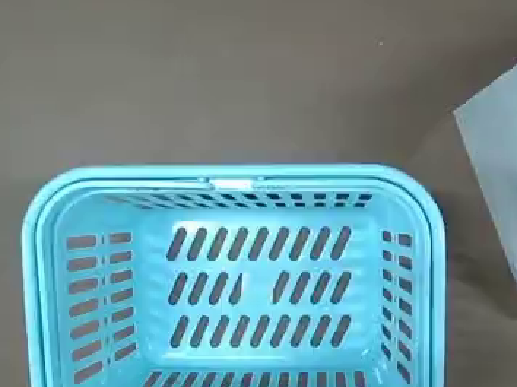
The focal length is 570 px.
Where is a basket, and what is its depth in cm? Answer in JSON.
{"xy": [234, 314], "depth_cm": 61.3}
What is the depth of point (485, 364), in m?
0.620
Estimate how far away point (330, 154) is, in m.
0.596
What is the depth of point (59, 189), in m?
0.423
